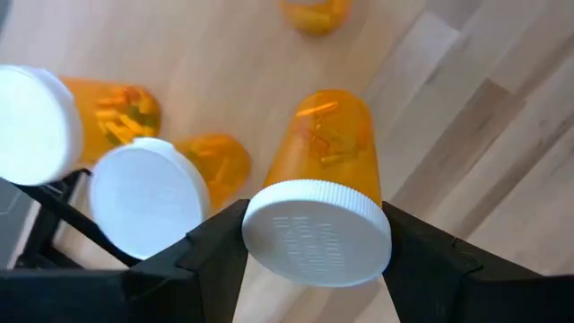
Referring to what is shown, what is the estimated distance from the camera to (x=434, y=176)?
0.294 metres

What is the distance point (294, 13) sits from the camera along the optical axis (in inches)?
5.64

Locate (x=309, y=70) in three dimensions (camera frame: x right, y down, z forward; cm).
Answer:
(1.1, -4.9, 15.2)

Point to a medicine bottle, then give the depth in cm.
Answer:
(325, 194), 7.7 cm

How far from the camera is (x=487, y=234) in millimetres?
299

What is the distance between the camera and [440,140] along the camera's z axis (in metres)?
0.285

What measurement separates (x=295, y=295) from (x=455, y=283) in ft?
1.072

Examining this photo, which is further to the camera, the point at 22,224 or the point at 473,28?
the point at 22,224

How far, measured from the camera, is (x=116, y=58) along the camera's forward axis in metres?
0.169

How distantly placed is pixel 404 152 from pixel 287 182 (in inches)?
9.57

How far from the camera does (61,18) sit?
16.8 centimetres

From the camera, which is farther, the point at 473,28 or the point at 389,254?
the point at 473,28

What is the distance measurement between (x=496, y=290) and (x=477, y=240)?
306mm

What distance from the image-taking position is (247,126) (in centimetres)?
16.5

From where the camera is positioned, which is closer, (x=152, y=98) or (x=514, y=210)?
(x=152, y=98)

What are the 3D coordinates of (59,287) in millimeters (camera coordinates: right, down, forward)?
(-27, 15, 34)

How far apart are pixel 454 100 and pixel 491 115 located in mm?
37

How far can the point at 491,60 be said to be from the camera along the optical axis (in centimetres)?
26.2
